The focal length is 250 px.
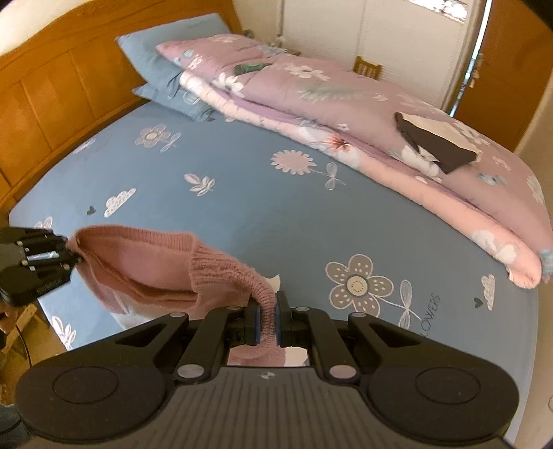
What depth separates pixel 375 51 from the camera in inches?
63.61

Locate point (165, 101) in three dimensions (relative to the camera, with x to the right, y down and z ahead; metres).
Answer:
(-0.482, -0.642, 1.028)

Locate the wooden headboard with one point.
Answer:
(52,97)

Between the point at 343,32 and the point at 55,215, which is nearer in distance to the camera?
the point at 55,215

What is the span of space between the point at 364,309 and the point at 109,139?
46.95 inches

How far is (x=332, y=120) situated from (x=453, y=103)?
82.49 inches

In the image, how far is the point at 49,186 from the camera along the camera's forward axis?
779 mm

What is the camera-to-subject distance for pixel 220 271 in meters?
0.141

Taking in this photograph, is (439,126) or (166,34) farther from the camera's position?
(166,34)

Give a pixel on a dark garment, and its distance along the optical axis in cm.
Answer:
(436,145), 61.8 cm

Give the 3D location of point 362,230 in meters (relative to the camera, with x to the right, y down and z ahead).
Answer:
(0.267, -0.018, 0.692)

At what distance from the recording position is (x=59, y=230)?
2.193 ft

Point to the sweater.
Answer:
[156, 266]

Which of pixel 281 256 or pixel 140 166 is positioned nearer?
pixel 281 256

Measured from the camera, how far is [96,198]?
2.451 feet

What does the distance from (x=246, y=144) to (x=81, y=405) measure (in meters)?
0.944

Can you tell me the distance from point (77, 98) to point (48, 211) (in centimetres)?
54.1

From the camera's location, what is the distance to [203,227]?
685mm

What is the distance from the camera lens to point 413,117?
67.0 centimetres

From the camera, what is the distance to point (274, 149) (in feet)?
2.911
